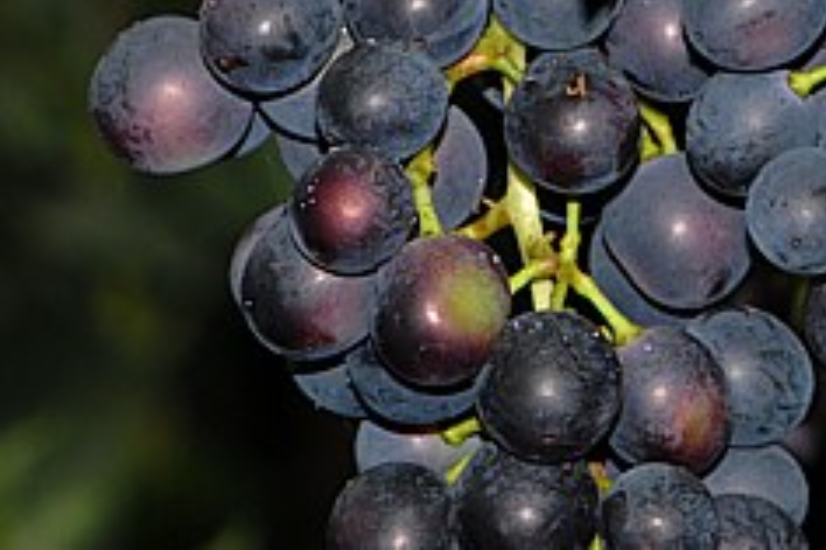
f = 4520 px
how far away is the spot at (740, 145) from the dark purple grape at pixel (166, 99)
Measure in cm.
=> 5.8 cm
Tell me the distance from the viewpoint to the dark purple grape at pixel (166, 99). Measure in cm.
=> 43.8 cm
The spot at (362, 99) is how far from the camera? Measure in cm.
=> 42.1 cm
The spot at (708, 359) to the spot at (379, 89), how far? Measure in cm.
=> 4.1 cm
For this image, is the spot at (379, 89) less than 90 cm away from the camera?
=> yep
